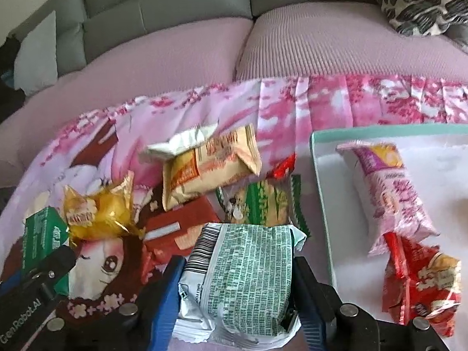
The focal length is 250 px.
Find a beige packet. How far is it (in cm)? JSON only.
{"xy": [210, 167], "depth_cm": 22.2}
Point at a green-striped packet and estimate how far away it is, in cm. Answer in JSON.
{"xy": [264, 204], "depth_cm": 20.0}
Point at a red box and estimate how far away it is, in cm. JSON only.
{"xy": [177, 228], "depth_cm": 19.1}
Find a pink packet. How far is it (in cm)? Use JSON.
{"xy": [391, 196], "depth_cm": 15.7}
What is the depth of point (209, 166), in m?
0.222
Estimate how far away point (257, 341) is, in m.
0.095
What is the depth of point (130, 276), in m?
0.211
